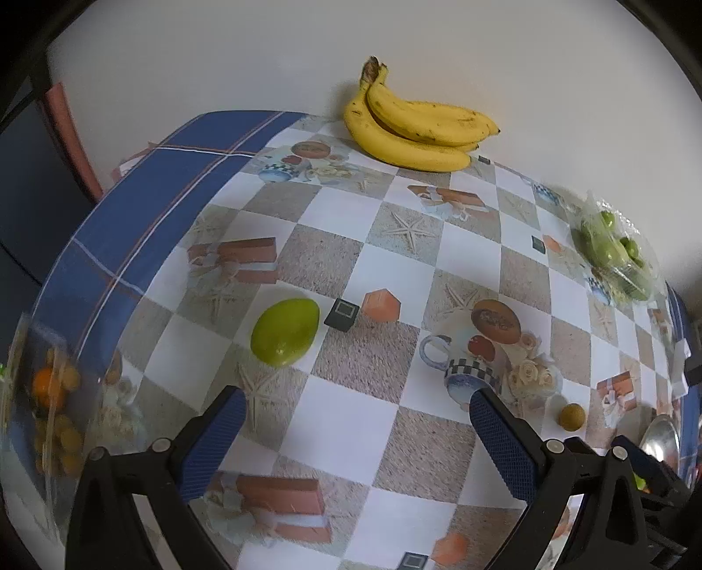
### How far away does point (412, 513) sit from the point where this was shot in m?
Roughly 0.144 meters.

### Depth order question: does point (469, 425) come after point (526, 343) going away from the camera? Reply YES or NO.
NO

### How far does point (308, 488) sit from point (431, 236) in m?
Best guess: 0.239 meters.

### What's the depth of point (308, 488) in this frame in m?
The depth is 0.149 meters.

